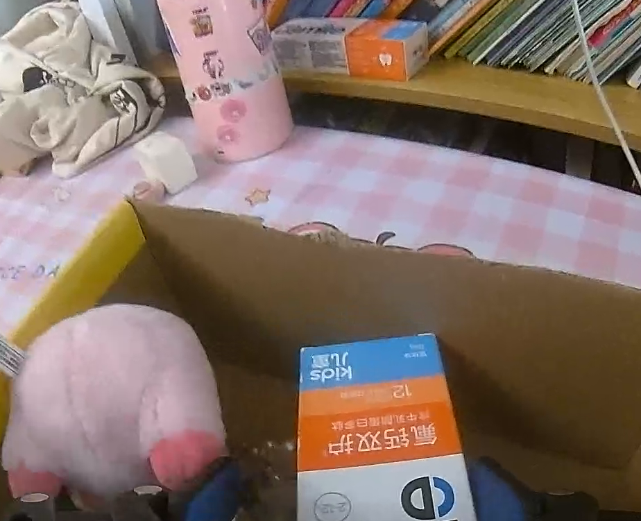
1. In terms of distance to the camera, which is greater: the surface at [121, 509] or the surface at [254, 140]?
surface at [254, 140]
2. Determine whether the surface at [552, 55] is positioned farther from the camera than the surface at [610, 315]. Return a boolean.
True
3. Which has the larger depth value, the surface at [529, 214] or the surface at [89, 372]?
surface at [529, 214]
